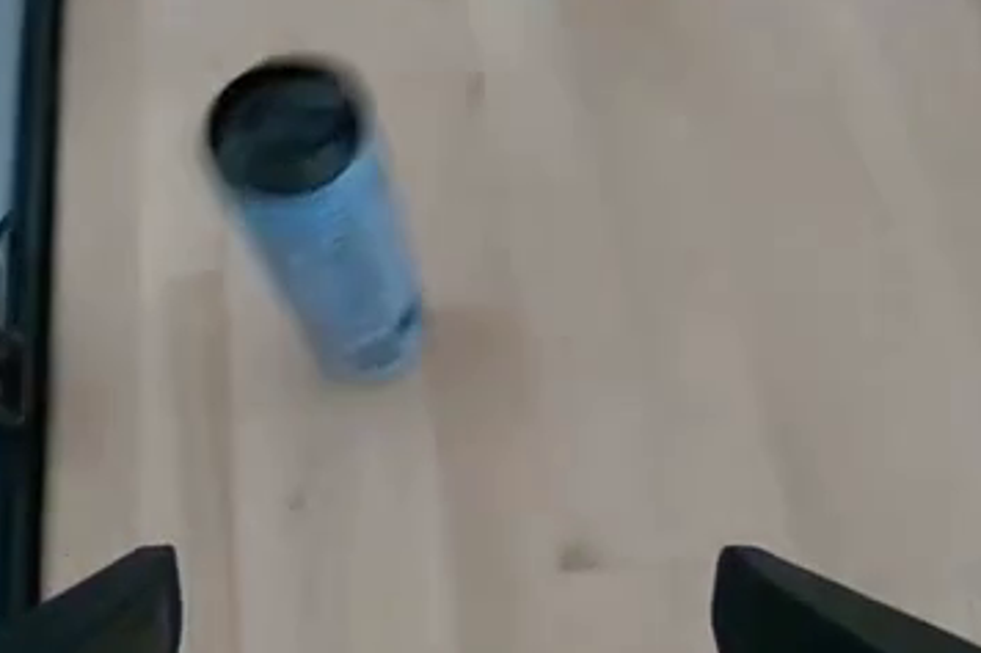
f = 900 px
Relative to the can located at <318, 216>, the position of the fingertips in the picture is lower.
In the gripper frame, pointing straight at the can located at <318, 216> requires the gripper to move up.
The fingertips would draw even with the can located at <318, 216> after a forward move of 19 centimeters.
